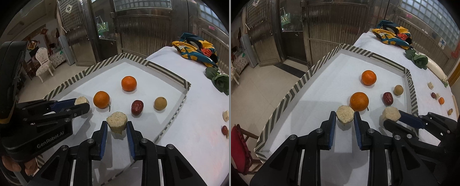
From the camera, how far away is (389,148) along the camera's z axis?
0.211 feet

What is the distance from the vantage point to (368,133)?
0.248 ft

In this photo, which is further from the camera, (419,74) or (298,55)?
(298,55)

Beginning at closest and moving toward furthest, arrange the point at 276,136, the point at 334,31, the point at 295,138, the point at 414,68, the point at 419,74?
the point at 295,138, the point at 276,136, the point at 419,74, the point at 414,68, the point at 334,31

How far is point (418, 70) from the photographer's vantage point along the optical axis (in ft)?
0.977

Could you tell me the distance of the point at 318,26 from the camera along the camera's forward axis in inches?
26.88

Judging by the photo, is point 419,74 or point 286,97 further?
point 419,74

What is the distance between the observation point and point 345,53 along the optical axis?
25.9 centimetres

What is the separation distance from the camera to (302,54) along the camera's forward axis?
4.055 feet

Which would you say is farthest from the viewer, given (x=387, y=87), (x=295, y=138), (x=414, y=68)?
(x=414, y=68)

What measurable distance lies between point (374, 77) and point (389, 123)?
0.341 feet

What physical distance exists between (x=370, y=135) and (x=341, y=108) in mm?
59

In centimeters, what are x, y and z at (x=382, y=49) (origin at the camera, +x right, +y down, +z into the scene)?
(17.4, -20.4, 34.3)

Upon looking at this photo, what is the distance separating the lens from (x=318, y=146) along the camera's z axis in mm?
66

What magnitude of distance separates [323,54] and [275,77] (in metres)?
1.004

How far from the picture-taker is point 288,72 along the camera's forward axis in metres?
1.289

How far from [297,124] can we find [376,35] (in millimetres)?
564

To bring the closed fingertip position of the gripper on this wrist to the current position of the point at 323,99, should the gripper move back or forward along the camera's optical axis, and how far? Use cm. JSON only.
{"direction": "forward", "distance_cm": 3.1}

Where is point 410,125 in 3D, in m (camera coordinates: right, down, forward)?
(0.109, 0.052, 0.109)

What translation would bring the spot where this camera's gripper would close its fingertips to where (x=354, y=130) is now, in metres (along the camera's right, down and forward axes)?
(0.016, 0.026, 0.004)

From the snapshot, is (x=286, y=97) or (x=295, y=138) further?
(x=286, y=97)

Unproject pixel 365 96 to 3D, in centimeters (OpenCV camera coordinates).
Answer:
(3.4, 0.5, 14.1)

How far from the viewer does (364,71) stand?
0.183m

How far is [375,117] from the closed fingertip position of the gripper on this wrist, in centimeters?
6.2

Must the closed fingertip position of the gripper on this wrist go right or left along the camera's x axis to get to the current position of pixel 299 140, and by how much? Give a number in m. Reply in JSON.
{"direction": "left", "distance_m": 0.043}

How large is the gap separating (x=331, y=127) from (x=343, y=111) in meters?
0.035

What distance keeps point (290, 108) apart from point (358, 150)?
13.4 cm
